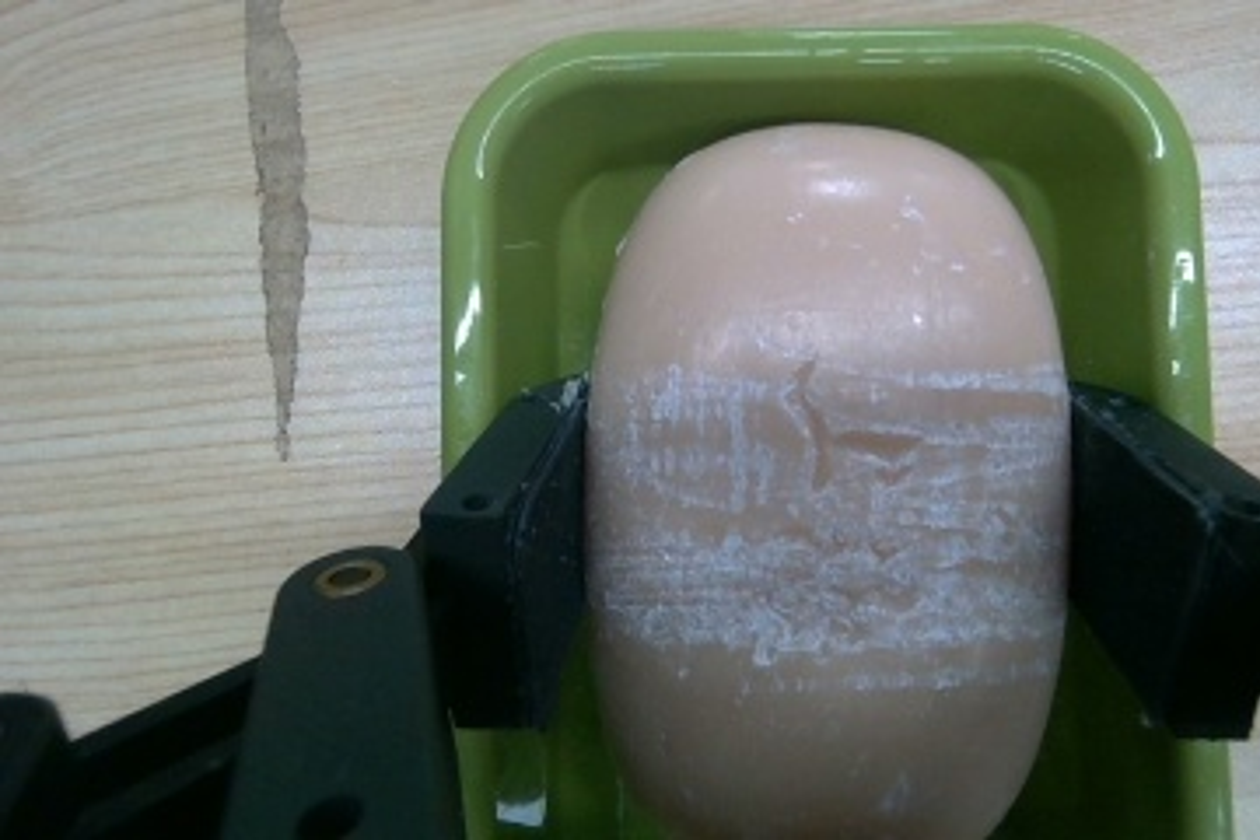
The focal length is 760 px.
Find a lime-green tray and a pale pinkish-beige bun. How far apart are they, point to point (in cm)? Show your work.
Lime-green tray: at (1023, 96), depth ≈ 9.2 cm
Pale pinkish-beige bun: at (827, 414), depth ≈ 7.4 cm
Difference across the image ≈ 4.7 cm
Depth difference = 9.2 - 7.4 = 1.8 cm
Distance = √(difference across the image² + depth difference²) = √(4.7² + 1.8²) = 5.0 cm
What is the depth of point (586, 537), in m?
0.09
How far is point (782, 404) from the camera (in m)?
0.07
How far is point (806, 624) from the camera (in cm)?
7.6
